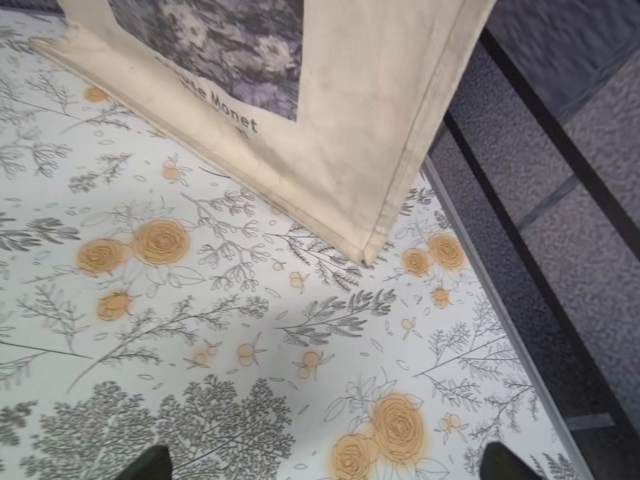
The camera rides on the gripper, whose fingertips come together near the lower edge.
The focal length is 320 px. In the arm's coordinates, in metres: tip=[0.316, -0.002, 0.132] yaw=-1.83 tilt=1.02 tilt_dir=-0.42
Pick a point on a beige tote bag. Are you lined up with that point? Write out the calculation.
Beige tote bag: at (303, 88)
Where the gripper would land if lowered straight down: (273, 473)
Offset right in the picture ≈ -0.009 m, after correcting for the viewing angle (in raw pixels, the point is right of the landing spot)
Offset up in the picture ≈ 0.223 m
Picture right, in the arm's axes = (cos(yaw), sin(yaw)) = (cos(-1.83), sin(-1.83)) = (-0.256, -0.967)
Picture up, in the arm's axes = (-sin(yaw), cos(yaw)) = (0.967, -0.256)
Move = offset right × picture right + offset up × picture up = -0.009 × (-0.256, -0.967) + 0.223 × (0.967, -0.256) = (0.218, -0.048) m
New position = tip + move = (0.316, -0.002) + (0.218, -0.048) = (0.534, -0.050) m
Length of the move = √(0.218² + (-0.048)²) = 0.223 m
Lined up (within 0.02 m)? 0.223 ≥ 0.02, so no
